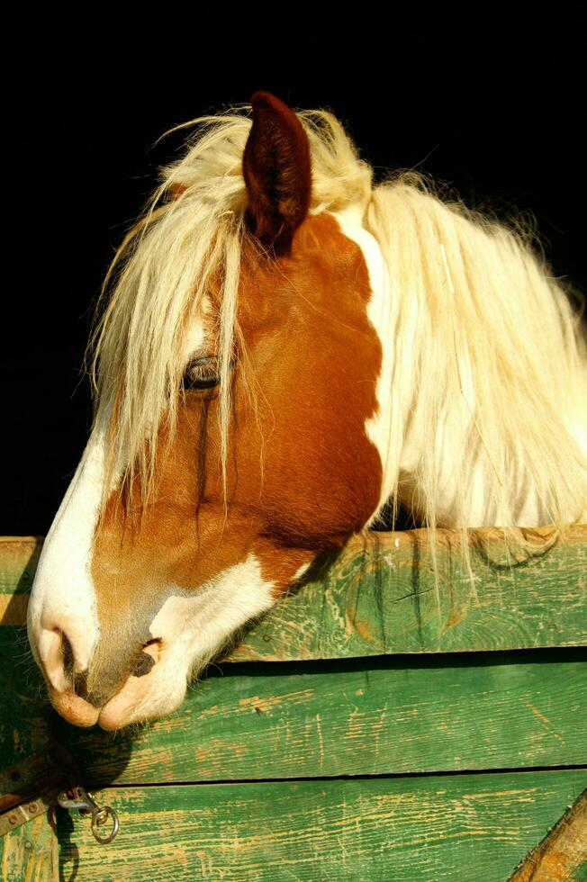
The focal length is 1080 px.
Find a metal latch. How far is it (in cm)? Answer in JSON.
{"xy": [92, 810], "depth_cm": 94.6}
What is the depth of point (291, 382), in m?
0.97
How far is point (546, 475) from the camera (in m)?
1.07
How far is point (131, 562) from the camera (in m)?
0.93
